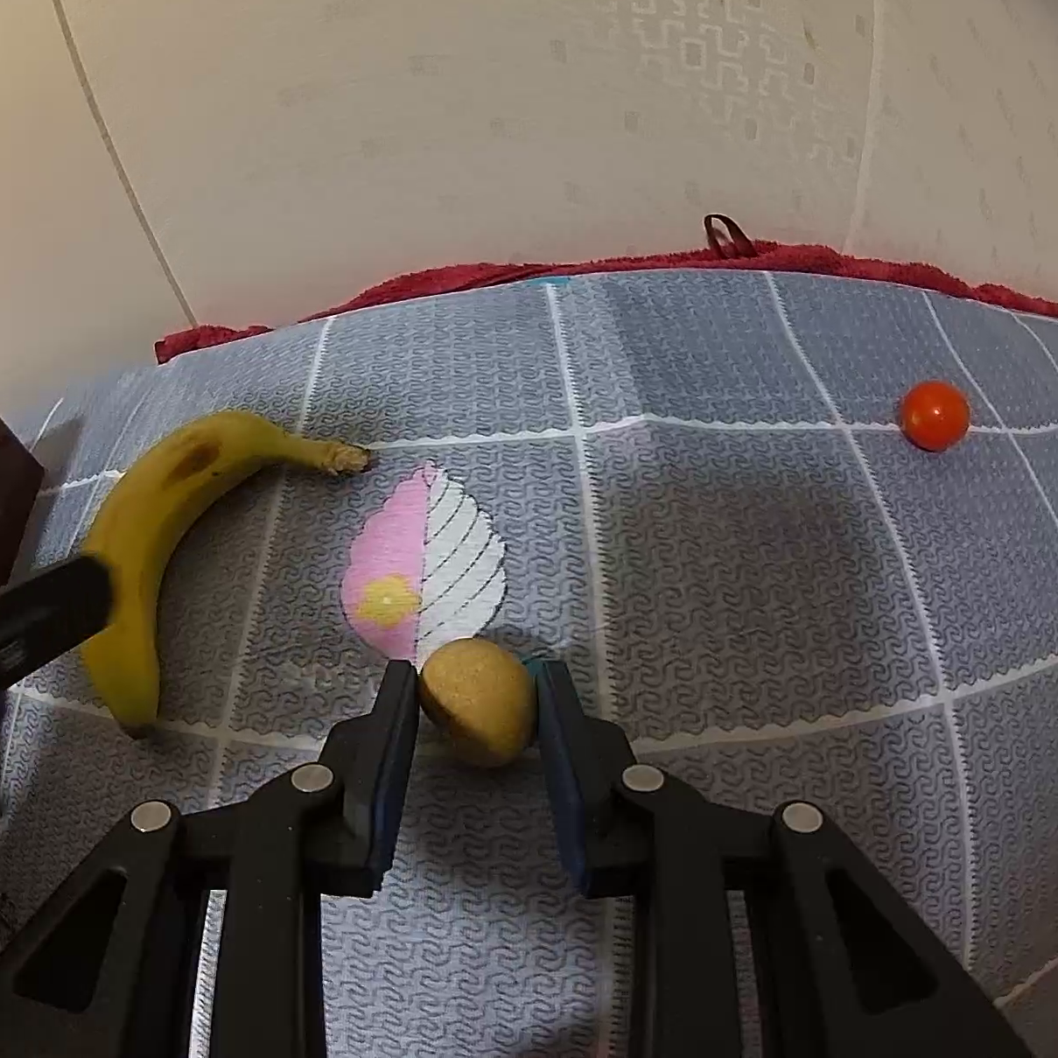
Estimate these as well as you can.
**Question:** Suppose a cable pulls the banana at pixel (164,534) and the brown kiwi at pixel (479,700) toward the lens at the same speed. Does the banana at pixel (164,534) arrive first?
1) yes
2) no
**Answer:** 2

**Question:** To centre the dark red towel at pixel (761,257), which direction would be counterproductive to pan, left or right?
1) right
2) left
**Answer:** 2

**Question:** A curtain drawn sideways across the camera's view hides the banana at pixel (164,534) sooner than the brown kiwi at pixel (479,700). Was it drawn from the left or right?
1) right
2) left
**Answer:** 2

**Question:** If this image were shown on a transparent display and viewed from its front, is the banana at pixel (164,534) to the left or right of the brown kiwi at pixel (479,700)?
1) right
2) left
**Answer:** 2

